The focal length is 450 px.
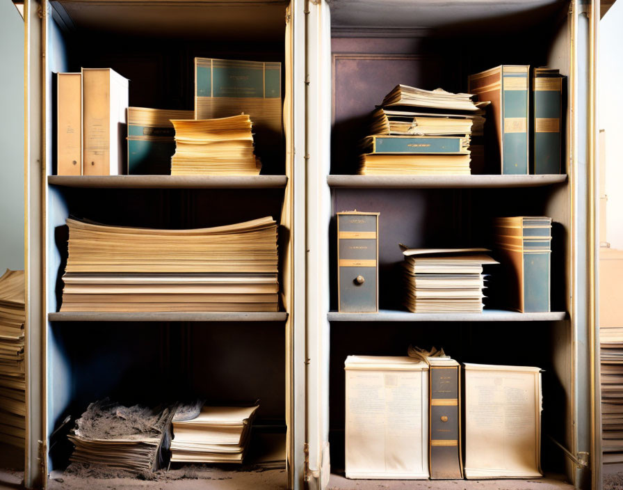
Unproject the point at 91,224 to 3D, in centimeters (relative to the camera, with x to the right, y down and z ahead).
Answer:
(-72, -7, 146)

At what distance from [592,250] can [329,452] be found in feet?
3.60

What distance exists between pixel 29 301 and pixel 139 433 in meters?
0.54

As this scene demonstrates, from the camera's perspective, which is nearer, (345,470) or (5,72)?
(345,470)

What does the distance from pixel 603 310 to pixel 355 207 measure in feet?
3.29

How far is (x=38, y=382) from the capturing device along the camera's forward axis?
137cm

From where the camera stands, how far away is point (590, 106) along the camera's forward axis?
1.37 m

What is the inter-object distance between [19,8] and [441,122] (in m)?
1.64

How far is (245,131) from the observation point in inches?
55.6

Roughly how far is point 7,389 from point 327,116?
148cm

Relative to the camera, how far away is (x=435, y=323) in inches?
69.4

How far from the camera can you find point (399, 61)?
1.75m

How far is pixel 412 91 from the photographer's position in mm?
1445

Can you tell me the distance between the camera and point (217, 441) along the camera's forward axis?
148cm

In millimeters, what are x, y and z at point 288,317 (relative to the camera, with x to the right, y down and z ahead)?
(-69, 219, 1359)

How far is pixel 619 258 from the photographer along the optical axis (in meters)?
1.72

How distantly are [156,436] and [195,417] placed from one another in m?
0.13

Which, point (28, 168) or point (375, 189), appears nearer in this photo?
point (28, 168)

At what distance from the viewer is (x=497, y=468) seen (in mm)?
1441

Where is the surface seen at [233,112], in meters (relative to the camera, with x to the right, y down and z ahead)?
(-0.26, -0.44, 1.48)

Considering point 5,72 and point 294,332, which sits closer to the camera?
point 294,332
